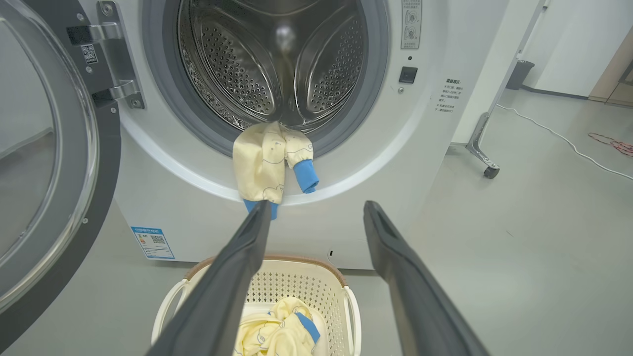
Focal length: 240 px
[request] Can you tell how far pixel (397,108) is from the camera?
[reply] About 37.8cm.
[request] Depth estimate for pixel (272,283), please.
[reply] About 50.5cm.
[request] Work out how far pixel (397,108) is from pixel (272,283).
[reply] About 41.6cm.
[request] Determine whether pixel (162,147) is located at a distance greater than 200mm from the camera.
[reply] Yes.
